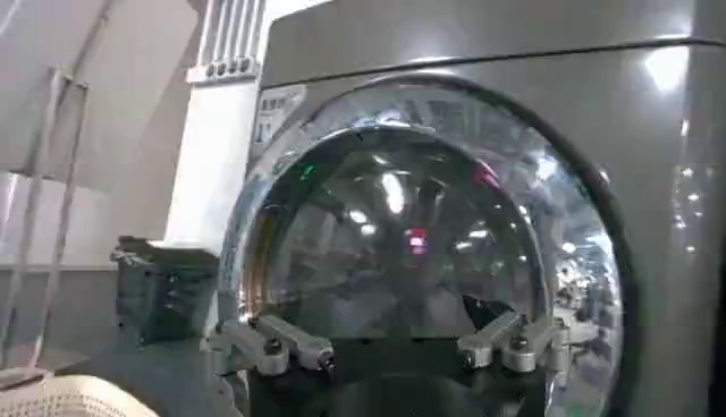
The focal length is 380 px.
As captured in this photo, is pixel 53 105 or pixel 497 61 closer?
pixel 497 61

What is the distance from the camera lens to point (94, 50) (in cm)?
136.7

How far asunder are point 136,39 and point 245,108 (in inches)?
23.80

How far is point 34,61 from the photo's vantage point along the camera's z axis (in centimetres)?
121.5

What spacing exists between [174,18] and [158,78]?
0.272 metres

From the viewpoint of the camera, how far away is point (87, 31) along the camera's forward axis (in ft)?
4.366

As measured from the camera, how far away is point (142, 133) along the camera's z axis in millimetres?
1624

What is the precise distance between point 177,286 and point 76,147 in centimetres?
63.4

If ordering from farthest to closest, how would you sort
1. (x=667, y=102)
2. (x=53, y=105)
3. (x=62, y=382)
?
(x=53, y=105), (x=62, y=382), (x=667, y=102)

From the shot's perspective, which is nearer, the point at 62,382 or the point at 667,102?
the point at 667,102

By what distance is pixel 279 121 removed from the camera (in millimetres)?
708

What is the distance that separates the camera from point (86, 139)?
1415 mm

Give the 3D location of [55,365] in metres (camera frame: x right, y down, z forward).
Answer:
(-0.999, 0.477, 1.190)

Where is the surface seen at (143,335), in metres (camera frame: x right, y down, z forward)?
(-0.856, 0.458, 1.423)

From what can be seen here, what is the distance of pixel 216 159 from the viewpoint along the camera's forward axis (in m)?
2.026

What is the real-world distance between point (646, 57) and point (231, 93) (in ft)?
6.729

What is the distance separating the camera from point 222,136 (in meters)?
2.041

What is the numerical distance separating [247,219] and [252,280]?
0.318 ft

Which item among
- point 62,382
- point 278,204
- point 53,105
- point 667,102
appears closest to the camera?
point 667,102

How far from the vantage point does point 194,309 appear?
1.675 m

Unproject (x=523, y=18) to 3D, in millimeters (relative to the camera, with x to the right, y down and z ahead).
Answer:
(198, -250, 472)

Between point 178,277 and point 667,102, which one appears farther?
point 178,277

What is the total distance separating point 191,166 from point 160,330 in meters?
0.955
